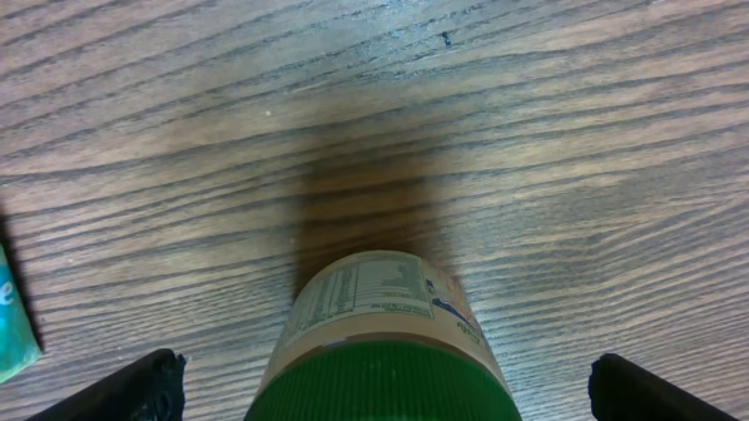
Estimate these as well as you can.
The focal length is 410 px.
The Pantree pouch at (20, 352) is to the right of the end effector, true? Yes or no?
No.
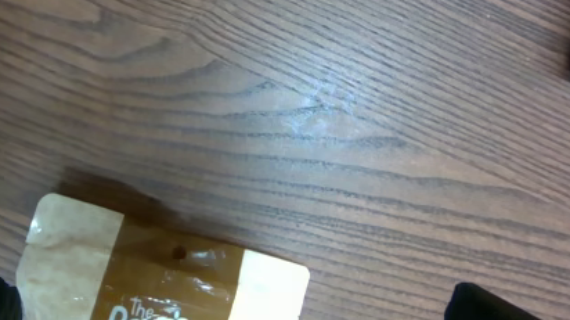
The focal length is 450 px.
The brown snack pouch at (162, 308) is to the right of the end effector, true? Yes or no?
No.
